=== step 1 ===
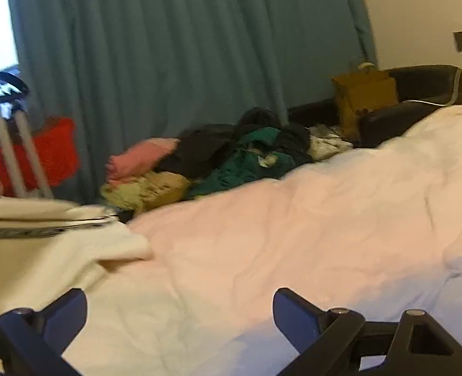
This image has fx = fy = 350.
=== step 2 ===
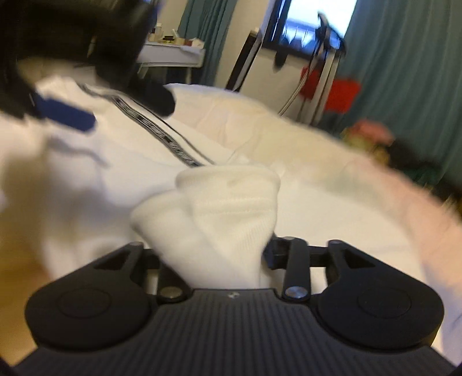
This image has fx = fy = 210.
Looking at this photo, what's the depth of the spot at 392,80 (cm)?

About 101 centimeters.

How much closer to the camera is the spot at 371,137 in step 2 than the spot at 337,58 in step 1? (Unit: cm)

44 centimeters.

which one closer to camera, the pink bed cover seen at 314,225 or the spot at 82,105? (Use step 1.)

The pink bed cover seen at 314,225.

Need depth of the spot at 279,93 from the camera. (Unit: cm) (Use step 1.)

About 142 centimeters.

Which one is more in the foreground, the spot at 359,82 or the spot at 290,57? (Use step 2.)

The spot at 359,82.

